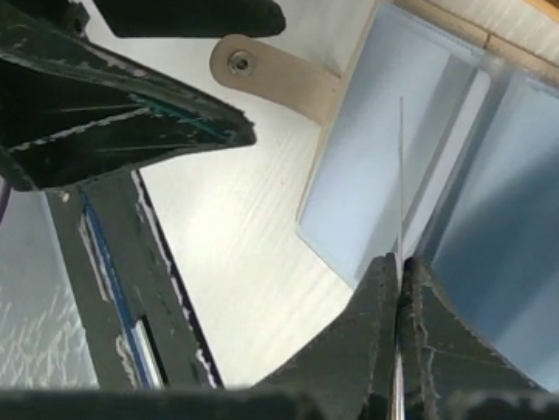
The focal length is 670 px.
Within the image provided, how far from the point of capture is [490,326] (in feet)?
0.617

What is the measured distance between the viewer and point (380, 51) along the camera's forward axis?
0.760 feet

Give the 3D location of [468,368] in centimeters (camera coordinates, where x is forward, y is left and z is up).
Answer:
(8.2, -2.4, -2.0)

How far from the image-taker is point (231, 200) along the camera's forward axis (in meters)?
0.329

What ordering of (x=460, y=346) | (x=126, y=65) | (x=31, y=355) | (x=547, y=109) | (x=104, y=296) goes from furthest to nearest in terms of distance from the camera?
(x=31, y=355)
(x=104, y=296)
(x=126, y=65)
(x=547, y=109)
(x=460, y=346)

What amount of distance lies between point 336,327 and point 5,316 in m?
0.580

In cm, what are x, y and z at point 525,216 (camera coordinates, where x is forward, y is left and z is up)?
(17.8, -6.9, -0.2)

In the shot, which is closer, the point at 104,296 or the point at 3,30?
the point at 3,30

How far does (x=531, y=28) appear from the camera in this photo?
0.621 feet

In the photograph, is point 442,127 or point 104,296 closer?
point 442,127

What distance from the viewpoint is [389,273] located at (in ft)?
0.420

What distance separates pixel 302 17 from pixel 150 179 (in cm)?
15.9

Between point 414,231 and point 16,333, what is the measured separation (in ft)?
1.536

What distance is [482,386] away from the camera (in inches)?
2.98

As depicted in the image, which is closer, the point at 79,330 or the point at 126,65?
the point at 126,65

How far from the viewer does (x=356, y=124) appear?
9.50 inches

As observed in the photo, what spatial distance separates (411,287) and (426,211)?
0.093m

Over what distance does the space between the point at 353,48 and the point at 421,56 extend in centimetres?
4.8

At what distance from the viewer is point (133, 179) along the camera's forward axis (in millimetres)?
423

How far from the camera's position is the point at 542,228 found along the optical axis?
173 mm

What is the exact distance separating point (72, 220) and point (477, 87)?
364 mm

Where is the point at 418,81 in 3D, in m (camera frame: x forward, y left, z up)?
(0.214, -0.046, 0.042)

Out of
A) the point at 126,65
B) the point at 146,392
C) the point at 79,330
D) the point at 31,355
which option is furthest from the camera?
the point at 31,355
